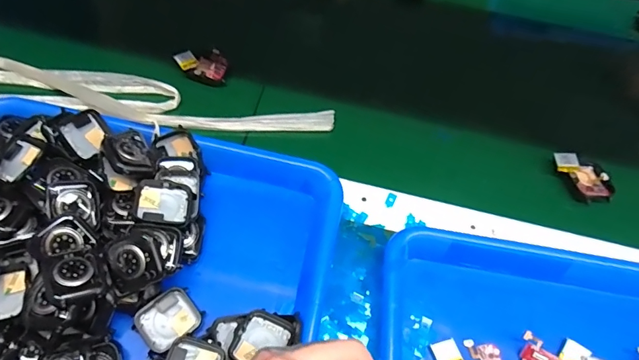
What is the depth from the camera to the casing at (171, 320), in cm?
32.2
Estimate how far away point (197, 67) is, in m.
0.449
